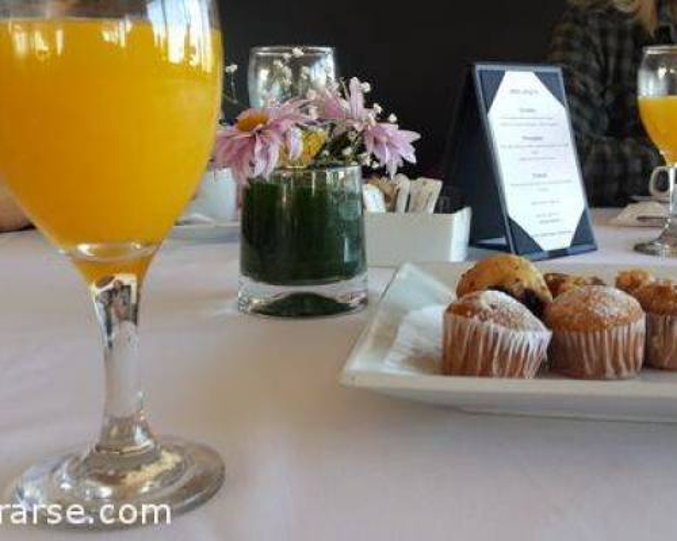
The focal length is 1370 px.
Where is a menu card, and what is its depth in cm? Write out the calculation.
Position in the image: (520, 161)
Opposite edges: (494, 65), (546, 257)
Apparent size = sqrt((546 - 494)^2 + (257 - 65)^2) = 199 px
Real size: about 15.1 cm
Depth = focal length * real size / apparent size = 1370 * 15.1 / 199 = 104.0 cm
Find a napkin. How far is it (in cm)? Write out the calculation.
Position in the image: (419, 342)
Opposite edges: (405, 371), (435, 304)
Apparent size = sqrt((435 - 405)^2 + (371 - 304)^2) = 73 px
Real size: about 3.8 cm
Depth = focal length * real size / apparent size = 1370 * 3.8 / 73 = 71.3 cm
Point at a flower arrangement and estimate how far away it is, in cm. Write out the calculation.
Position in the image: (314, 134)
Opposite edges: (217, 142), (417, 134)
Apparent size = sqrt((417 - 217)^2 + (142 - 134)^2) = 200 px
Real size: about 12.2 cm
Depth = focal length * real size / apparent size = 1370 * 12.2 / 200 = 83.6 cm
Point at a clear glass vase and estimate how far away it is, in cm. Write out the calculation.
Position in the image: (303, 244)
Opposite edges: (293, 317), (314, 169)
Apparent size = sqrt((314 - 293)^2 + (317 - 169)^2) = 149 px
Real size: about 9.0 cm
Depth = focal length * real size / apparent size = 1370 * 9.0 / 149 = 82.8 cm
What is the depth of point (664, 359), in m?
0.695
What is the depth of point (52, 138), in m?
0.555
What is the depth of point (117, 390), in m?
0.581
